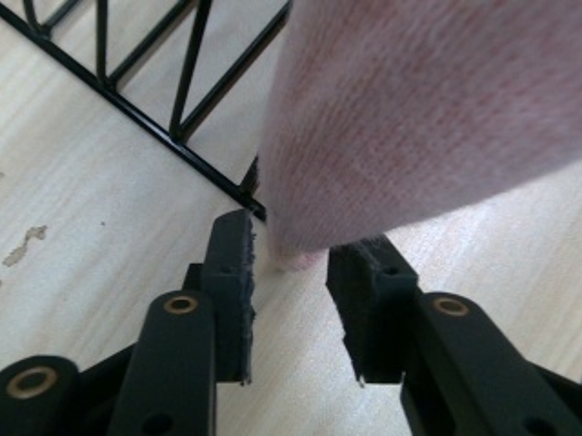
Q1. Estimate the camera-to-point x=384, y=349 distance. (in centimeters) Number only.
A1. 8.1

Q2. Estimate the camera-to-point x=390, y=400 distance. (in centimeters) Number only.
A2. 14.3

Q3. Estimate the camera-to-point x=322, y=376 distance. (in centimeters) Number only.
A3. 14.1

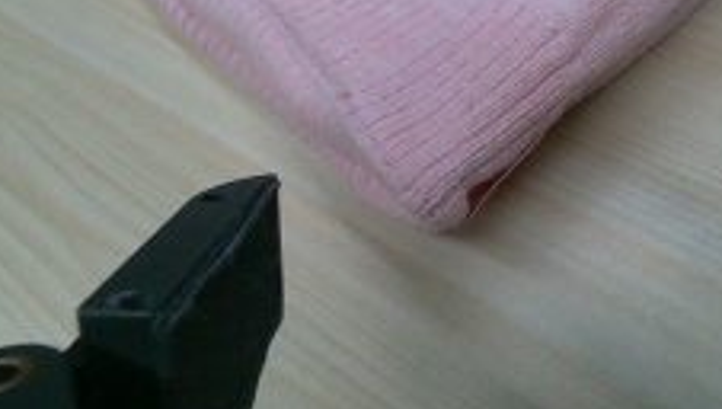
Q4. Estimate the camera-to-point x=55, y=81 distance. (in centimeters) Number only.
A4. 20.5

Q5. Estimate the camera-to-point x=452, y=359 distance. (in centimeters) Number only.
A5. 13.5

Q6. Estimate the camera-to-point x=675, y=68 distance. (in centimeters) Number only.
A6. 15.0

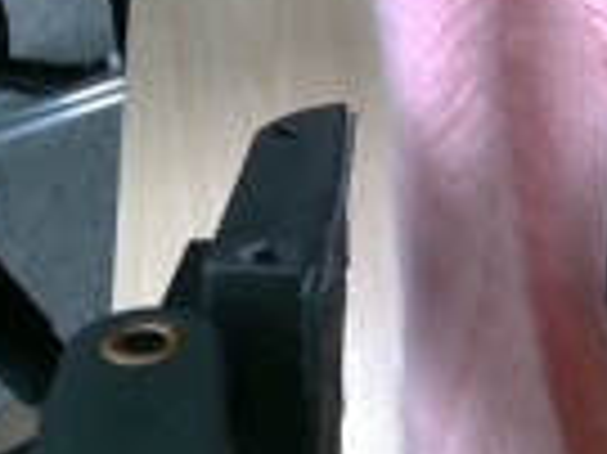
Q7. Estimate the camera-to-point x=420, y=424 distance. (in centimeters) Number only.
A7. 12.1

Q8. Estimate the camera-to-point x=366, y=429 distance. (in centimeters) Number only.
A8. 30.5

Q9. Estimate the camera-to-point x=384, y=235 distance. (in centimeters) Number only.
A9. 33.3

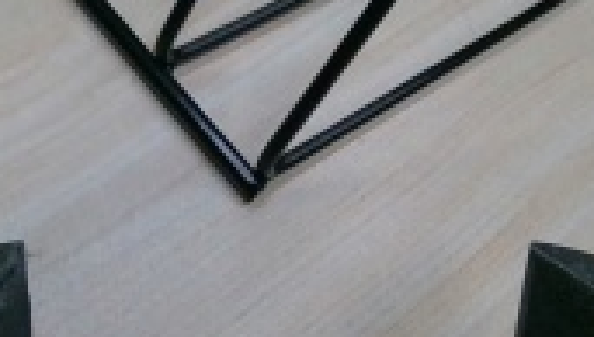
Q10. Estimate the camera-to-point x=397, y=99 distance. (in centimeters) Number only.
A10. 17.1

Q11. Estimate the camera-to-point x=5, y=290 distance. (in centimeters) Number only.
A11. 8.2

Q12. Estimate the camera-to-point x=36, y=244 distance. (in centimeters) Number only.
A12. 13.3

